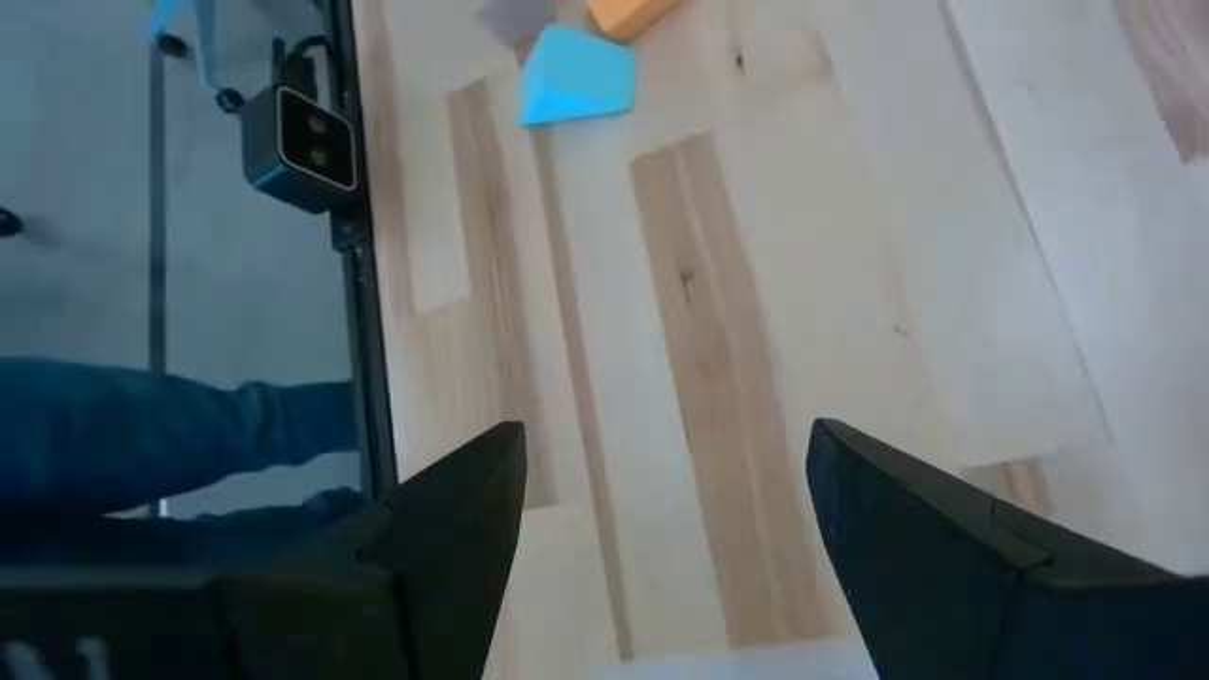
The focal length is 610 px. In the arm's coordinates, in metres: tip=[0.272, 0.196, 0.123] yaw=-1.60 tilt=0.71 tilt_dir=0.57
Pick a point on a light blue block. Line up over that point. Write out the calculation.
Light blue block: pixel (580, 68)
Spot straight below the gripper: (795, 463)
Offset right in the picture ≈ -0.076 m
Offset up in the picture ≈ 0.168 m
Picture right, in the arm's axes = (cos(yaw), sin(yaw)) = (cos(-1.60), sin(-1.60)) = (-0.029, -1.000)
Picture up, in the arm's axes = (-sin(yaw), cos(yaw)) = (1.000, -0.029)
Move = offset right × picture right + offset up × picture up = -0.076 × (-0.029, -1.000) + 0.168 × (1.000, -0.029) = (0.170, 0.071) m
Target = tip + move = (0.272, 0.196) + (0.170, 0.071) = (0.442, 0.267) m
Length of the move = √(0.170² + 0.071²) = 0.184 m
Lined up before moving (within 0.02 m)? 0.184 ≥ 0.02, so no
